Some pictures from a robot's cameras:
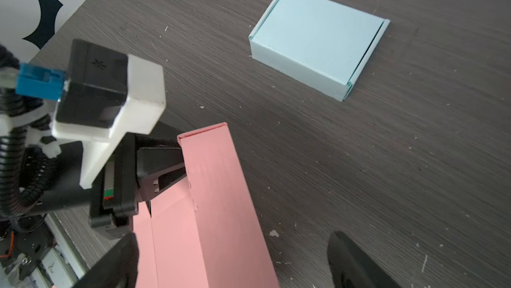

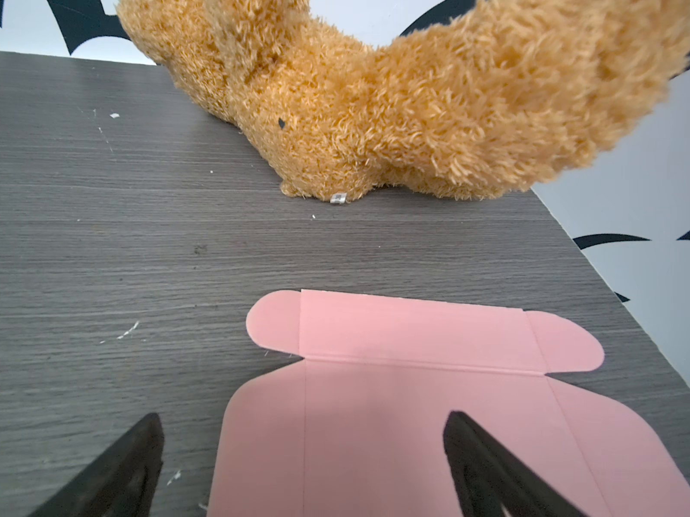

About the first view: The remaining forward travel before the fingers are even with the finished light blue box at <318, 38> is 24.8 centimetres.
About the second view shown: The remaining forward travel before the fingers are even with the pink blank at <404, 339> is 6.7 centimetres.
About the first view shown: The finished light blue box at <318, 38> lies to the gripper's right.
